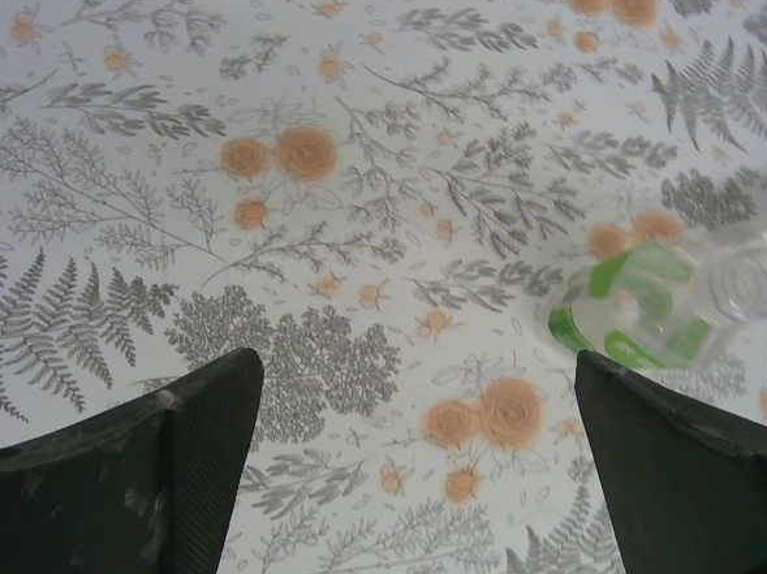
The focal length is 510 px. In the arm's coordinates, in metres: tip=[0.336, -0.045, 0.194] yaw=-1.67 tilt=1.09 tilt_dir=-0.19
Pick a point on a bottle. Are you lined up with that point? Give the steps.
Bottle: at (667, 303)
Where the gripper would land if it went straight down: (369, 384)
Gap right in the image ~ 0.128 m
Gap up in the image ~ 0.034 m
Image right, in the arm's axes = (cos(yaw), sin(yaw)) = (cos(-1.67), sin(-1.67)) = (-0.099, -0.995)
Image up, in the arm's axes = (-sin(yaw), cos(yaw)) = (0.995, -0.099)
Move = gap right * image right + gap up * image up = 0.128 * (-0.099, -0.995) + 0.034 * (0.995, -0.099) = (0.021, -0.131) m
Goal = tip + move = (0.336, -0.045) + (0.021, -0.131) = (0.357, -0.176) m
Length of the move = sqrt(0.021**2 + (-0.131)**2) = 0.133 m
Lined up (within 0.02 m)? 0.133 >= 0.02, so no
